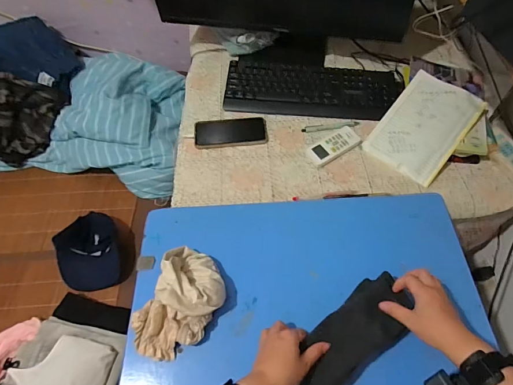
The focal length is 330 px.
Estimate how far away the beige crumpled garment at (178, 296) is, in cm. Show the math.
Opposite edges: (206, 254), (150, 358)
Real size across the line of sight: about 18.4 cm
Apparent size = sqrt((206 - 150)^2 + (358 - 254)^2) = 118 px
Distance = focal length * real size / apparent size = 330 * 18.4 / 118 = 51.5 cm
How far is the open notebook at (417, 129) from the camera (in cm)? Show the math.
Opposite edges: (455, 85), (393, 168)
Real size across the line of sight: about 24.6 cm
Apparent size = sqrt((455 - 393)^2 + (168 - 85)^2) = 104 px
Distance = focal length * real size / apparent size = 330 * 24.6 / 104 = 78.1 cm
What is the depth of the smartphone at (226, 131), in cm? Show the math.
Opposite edges: (194, 135), (266, 130)
Real size across the line of sight: about 17.2 cm
Apparent size = sqrt((266 - 194)^2 + (135 - 130)^2) = 72 px
Distance = focal length * real size / apparent size = 330 * 17.2 / 72 = 78.8 cm
